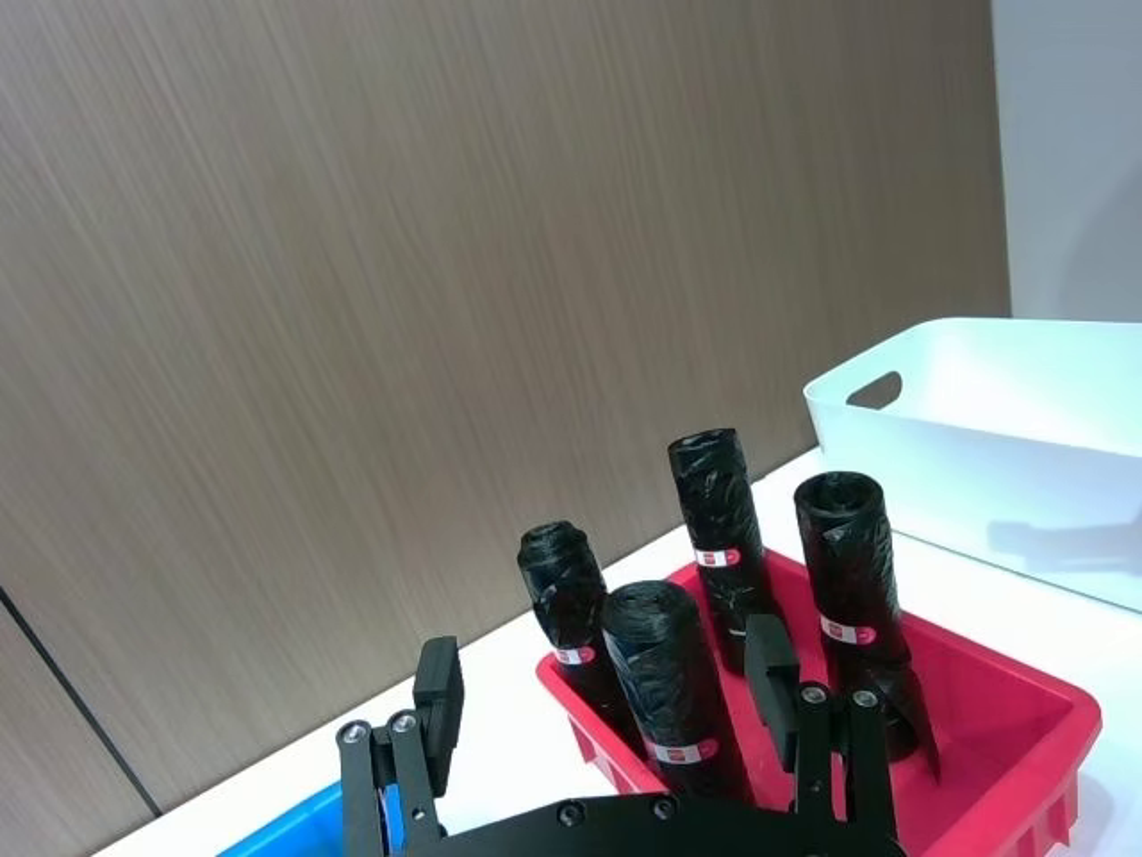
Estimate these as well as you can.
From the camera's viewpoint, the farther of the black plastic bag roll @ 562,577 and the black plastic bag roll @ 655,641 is the black plastic bag roll @ 562,577.
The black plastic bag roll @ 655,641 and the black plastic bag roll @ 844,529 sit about 10.7cm from each other.
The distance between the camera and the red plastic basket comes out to 33.9cm.
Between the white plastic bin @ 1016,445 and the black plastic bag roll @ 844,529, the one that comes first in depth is the black plastic bag roll.
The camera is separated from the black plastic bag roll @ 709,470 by 43.3cm.
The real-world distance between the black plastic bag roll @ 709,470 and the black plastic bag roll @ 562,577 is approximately 11.5cm.
